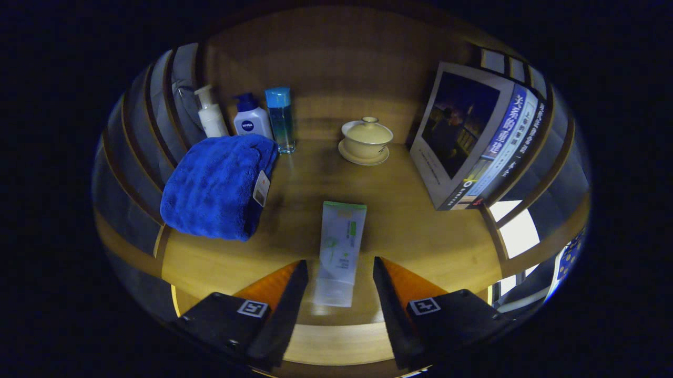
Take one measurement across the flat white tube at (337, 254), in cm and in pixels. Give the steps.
Physical span ≈ 5.2 cm
Endpoints: (319, 253), (358, 257)
Span in the image = sqrt((358 - 319)^2 + (257 - 253)^2) = 39 px
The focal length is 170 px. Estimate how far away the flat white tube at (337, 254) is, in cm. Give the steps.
Distance from the camera = focal length * physical span / span in the image = 170 * 5.2 / 39 = 22.7 cm
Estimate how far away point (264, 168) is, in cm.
24.8
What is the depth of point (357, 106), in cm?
30.6
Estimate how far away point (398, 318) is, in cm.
6.4
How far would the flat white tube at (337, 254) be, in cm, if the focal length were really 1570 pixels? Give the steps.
Distance from the camera = focal length * physical span / span in the image = 1570 * 5.2 / 39 = 209.3 cm
